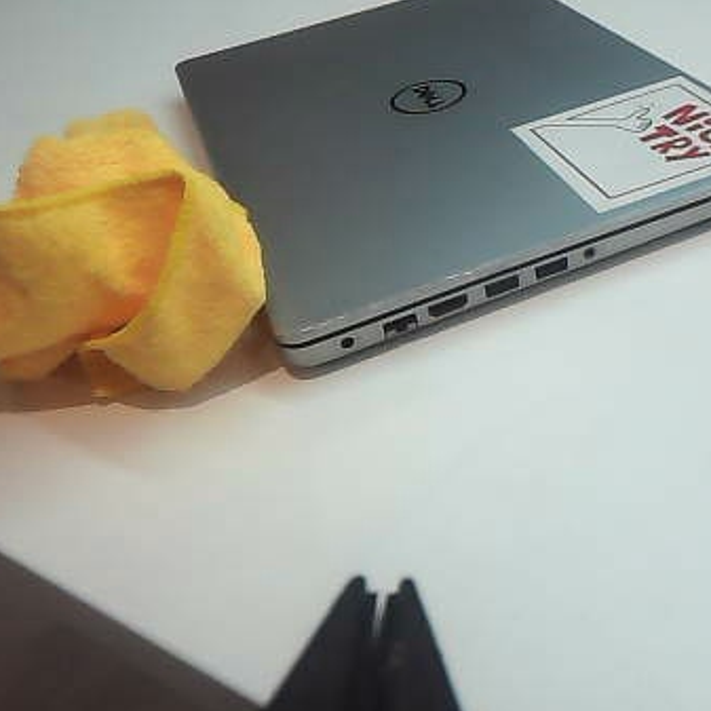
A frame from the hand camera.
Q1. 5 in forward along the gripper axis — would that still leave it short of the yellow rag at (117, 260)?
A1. Yes

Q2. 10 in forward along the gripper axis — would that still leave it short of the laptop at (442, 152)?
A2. Yes

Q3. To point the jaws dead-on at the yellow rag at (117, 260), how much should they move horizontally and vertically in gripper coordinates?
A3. 0.119 m left / 0.097 m down

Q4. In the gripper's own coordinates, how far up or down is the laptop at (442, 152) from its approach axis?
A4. 0.110 m down

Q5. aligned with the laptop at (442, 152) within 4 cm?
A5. No

